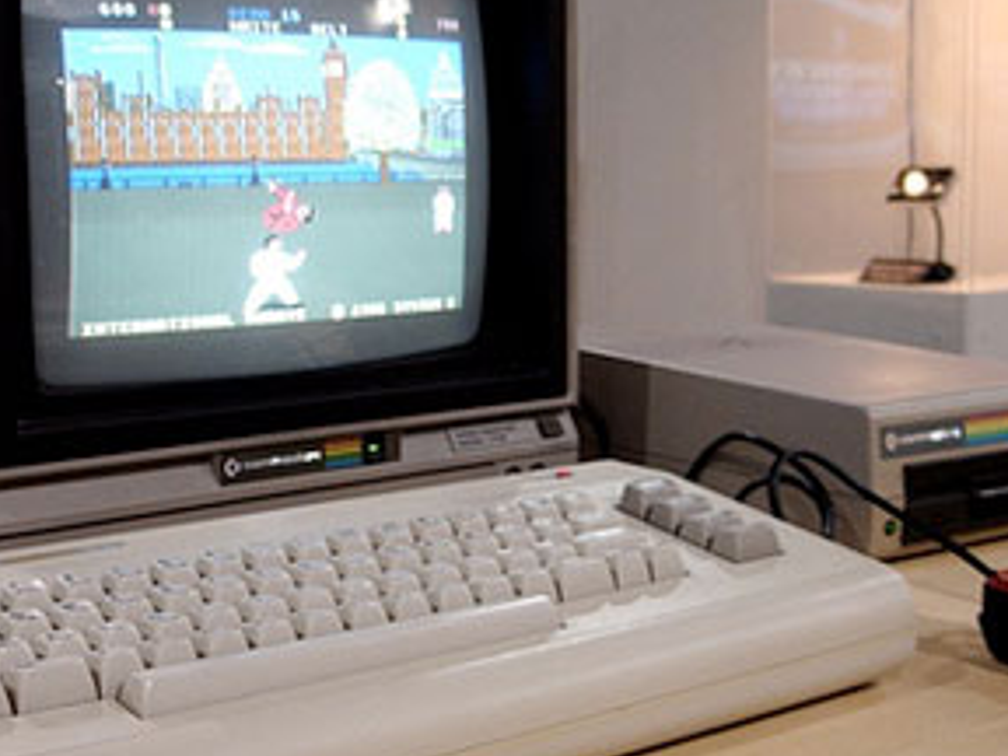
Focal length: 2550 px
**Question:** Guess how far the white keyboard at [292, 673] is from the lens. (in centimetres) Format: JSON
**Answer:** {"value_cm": 86.8}

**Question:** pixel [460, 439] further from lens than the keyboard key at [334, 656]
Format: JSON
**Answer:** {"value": true}

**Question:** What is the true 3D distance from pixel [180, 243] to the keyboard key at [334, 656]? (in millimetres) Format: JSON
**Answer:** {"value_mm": 212}

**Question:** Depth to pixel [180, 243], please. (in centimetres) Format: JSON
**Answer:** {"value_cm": 100.8}

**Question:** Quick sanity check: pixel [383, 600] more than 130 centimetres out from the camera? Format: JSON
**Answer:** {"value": false}

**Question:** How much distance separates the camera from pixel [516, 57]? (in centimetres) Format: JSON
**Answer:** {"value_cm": 106.8}

